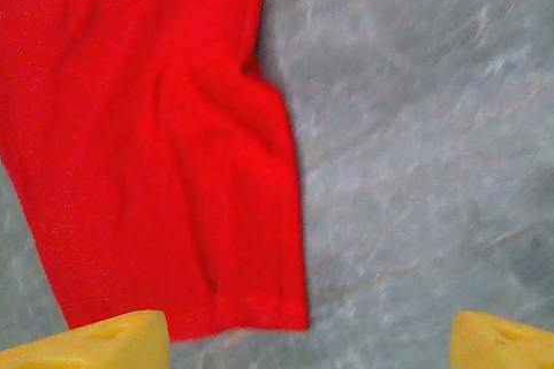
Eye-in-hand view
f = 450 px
the red cloth near (107, 8) left or right of hand:
left
remaining stroke from the fingertips to the red cloth near (107, 8) (cm):
35.1
